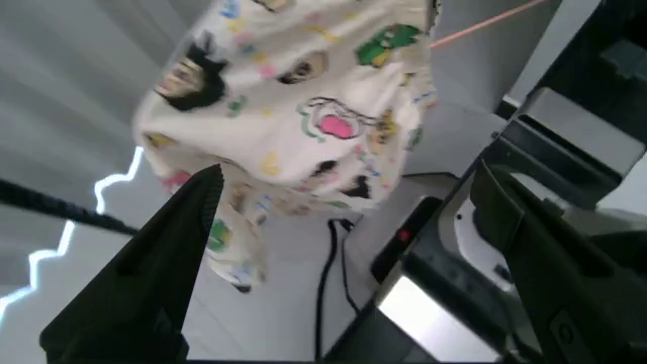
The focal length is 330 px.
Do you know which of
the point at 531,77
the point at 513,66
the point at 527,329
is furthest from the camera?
the point at 513,66

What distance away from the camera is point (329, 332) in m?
1.058

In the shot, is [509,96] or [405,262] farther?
[509,96]

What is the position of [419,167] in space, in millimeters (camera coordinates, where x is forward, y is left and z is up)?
(1217, -355, 63)

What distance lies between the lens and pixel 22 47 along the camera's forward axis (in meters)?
0.986

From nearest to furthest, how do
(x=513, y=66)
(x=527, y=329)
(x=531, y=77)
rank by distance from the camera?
1. (x=527, y=329)
2. (x=531, y=77)
3. (x=513, y=66)

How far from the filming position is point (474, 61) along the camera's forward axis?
132.4cm

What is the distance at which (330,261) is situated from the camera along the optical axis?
1138mm

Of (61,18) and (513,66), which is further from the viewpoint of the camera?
(513,66)

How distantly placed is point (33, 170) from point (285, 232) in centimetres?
97.8

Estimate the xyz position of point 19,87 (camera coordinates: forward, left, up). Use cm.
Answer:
(104.9, 97.8, 31.4)

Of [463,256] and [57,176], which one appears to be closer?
[463,256]

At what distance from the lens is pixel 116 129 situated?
138.7 cm

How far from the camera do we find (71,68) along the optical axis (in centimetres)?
113.1

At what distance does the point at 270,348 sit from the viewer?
106.7 cm

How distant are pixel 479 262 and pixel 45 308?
1.552 meters

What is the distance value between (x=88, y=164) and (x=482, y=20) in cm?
177.2

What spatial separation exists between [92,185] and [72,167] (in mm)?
113

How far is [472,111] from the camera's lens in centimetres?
124.7

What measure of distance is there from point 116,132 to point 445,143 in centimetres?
134.8

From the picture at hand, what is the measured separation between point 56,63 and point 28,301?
0.912 metres

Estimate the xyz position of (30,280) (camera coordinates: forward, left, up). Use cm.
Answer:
(129.4, 116.1, -38.1)

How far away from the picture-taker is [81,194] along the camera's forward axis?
1.391 metres
